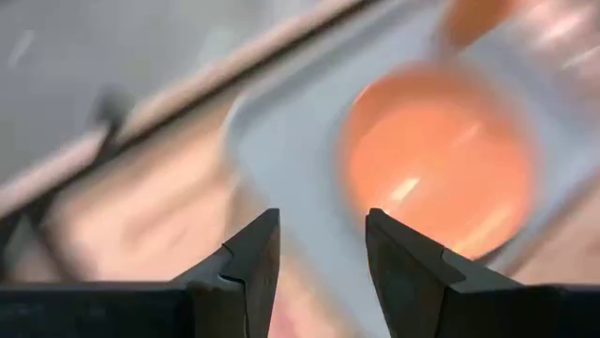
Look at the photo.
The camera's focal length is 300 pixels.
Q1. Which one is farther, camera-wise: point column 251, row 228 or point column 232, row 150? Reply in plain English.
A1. Of point column 251, row 228 and point column 232, row 150, the more remote from the camera is point column 232, row 150.

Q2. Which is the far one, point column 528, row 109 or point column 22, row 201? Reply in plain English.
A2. Between point column 528, row 109 and point column 22, row 201, the more distant from the lens is point column 528, row 109.

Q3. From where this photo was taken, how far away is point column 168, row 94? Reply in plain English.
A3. In camera coordinates, point column 168, row 94 has a depth of 382 millimetres.

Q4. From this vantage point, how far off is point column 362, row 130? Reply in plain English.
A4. Point column 362, row 130 appears at a camera distance of 400 millimetres.

